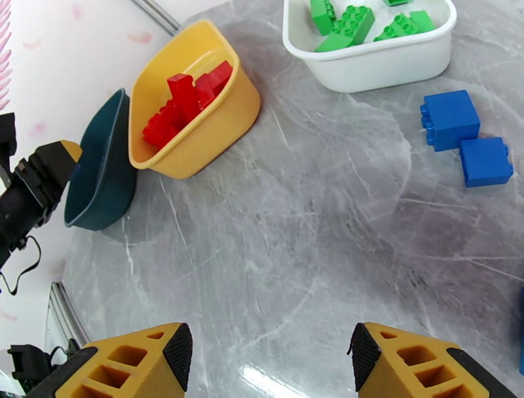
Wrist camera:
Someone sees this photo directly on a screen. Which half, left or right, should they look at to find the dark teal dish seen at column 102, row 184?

left

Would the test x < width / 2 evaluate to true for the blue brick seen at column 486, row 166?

no

